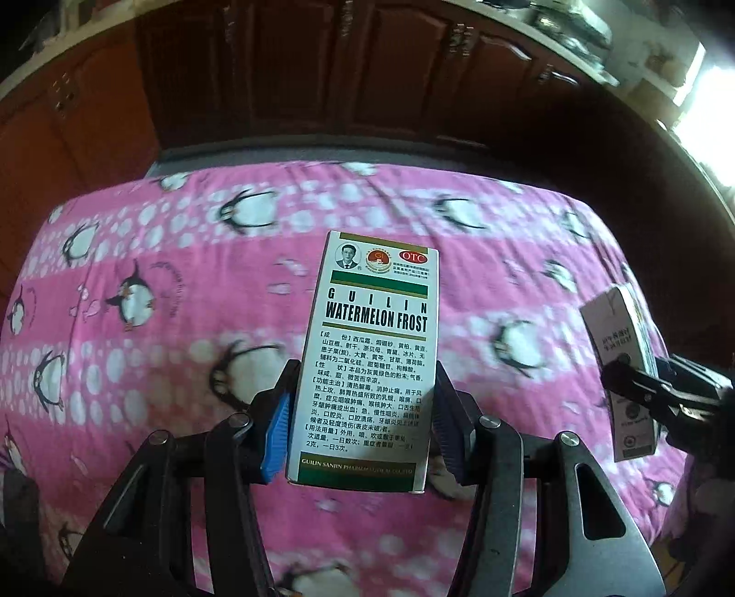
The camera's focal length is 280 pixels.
The small carton seen at (361, 424): which way does the pink penguin-print cloth seen at (161, 299) have to move to get there, right or left? right
Suppose the pink penguin-print cloth seen at (161, 299) doesn't move. Would the small carton seen at (361, 424) have to travel farther from the camera or closer to the camera to reach it? farther
In terms of width, is the small carton seen at (361, 424) smaller than 7 cm? True or false? true
